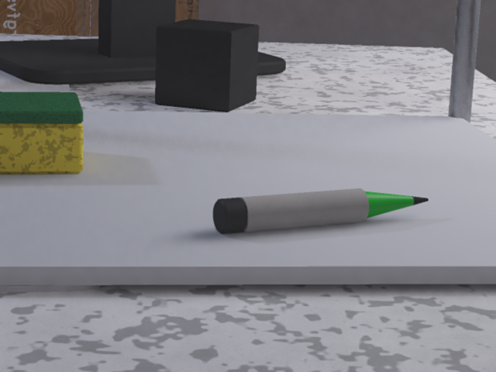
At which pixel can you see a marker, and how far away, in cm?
[304,209], 50.4 cm

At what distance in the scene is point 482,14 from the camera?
4.15 m

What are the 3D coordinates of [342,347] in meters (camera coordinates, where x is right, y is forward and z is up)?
(0.031, 0.407, -0.053)

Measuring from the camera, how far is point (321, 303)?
449 millimetres

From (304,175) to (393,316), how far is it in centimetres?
17.6

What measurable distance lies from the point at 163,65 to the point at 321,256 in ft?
1.23

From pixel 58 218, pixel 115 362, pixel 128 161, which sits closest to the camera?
pixel 115 362

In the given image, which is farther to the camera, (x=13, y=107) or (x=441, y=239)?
(x=13, y=107)

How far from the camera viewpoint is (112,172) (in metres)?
0.59

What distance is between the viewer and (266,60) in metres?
0.97

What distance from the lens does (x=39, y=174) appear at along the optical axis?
58.5cm

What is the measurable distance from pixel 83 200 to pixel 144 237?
2.48 inches

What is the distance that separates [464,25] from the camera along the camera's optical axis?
0.76 meters

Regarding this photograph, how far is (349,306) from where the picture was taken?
0.45m

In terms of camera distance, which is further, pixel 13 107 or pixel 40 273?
pixel 13 107

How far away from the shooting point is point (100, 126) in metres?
0.70

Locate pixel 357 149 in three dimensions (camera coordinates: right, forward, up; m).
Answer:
(0.060, 0.669, 0.020)
